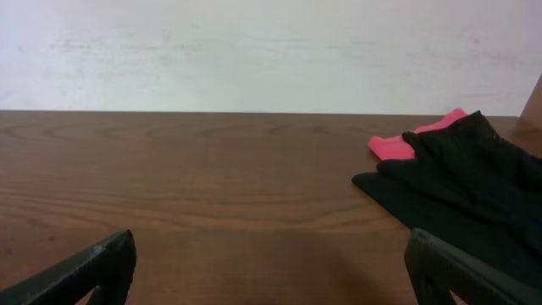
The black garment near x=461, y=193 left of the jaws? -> No
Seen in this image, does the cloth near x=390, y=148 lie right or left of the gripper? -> Right
